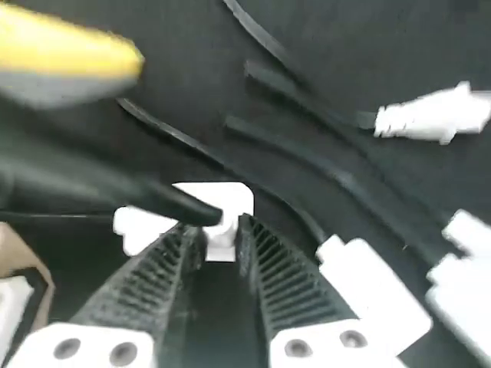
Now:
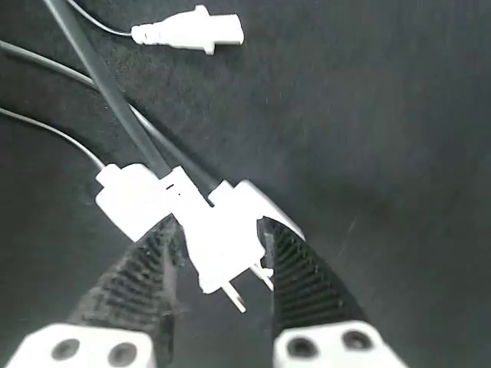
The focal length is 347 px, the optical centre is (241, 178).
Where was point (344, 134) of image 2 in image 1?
out of view
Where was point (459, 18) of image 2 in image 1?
out of view
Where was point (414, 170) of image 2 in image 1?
out of view
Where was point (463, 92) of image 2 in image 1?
out of view
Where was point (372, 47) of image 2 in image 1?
out of view
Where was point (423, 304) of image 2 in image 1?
out of view
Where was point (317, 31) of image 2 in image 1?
out of view
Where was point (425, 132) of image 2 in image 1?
out of view
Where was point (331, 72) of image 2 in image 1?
out of view
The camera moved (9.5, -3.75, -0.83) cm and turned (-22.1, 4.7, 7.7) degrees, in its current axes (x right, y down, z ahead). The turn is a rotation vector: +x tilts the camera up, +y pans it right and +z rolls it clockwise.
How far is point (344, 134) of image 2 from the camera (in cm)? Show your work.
Same point in image 1: out of view, so can't triangulate
Depth: about 19.8 cm
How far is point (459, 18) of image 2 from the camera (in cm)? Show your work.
Same point in image 1: out of view, so can't triangulate
Depth: about 18.7 cm
